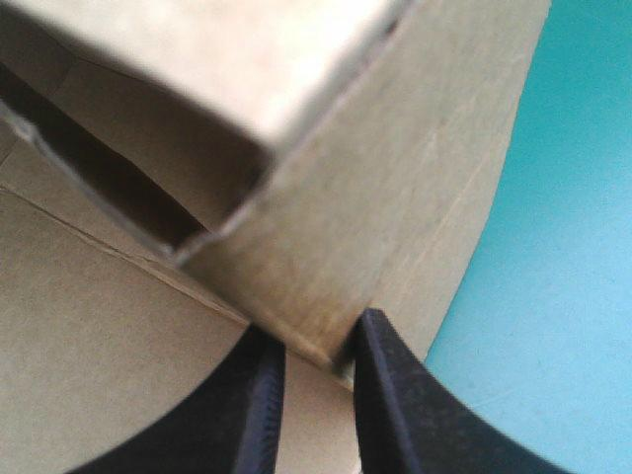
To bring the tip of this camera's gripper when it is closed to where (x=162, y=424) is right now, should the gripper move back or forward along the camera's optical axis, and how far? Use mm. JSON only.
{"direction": "back", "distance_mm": 51}

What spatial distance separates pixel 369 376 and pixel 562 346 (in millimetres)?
156

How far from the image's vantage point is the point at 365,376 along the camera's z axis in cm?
9.8

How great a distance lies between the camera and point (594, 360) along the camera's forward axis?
209 millimetres

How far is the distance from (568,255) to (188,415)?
0.710ft

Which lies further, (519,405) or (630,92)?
(630,92)

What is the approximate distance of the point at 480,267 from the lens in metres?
0.238

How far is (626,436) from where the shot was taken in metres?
0.191

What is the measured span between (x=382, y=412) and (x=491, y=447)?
19mm

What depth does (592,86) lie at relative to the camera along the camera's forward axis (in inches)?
11.68

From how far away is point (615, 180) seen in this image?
0.844ft

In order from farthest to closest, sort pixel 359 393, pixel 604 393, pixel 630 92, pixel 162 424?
pixel 630 92
pixel 604 393
pixel 359 393
pixel 162 424

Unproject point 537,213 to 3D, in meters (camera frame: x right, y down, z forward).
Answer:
(0.114, 0.000, 0.252)

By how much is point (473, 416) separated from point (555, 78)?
284mm

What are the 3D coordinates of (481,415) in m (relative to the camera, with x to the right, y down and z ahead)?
(0.068, 0.083, 0.202)

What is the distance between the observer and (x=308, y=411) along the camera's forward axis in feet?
0.707

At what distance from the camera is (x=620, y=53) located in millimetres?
309

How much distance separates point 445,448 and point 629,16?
0.363 metres

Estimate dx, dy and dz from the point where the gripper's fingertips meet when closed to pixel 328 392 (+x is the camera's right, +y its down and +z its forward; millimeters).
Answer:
(5, 48, 97)

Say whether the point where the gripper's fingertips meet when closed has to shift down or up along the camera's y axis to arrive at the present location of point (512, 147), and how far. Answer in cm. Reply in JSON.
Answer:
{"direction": "up", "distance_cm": 7.0}

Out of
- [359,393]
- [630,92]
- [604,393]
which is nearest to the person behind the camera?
[359,393]

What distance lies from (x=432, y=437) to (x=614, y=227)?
0.718ft

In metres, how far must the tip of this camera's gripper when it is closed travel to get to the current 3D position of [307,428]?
0.108

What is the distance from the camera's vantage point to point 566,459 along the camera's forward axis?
7.48 inches

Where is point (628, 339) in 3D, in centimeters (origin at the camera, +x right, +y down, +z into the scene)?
(13.5, 5.4, 21.2)

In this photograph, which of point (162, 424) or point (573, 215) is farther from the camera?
point (573, 215)

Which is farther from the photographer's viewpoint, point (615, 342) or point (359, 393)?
point (615, 342)
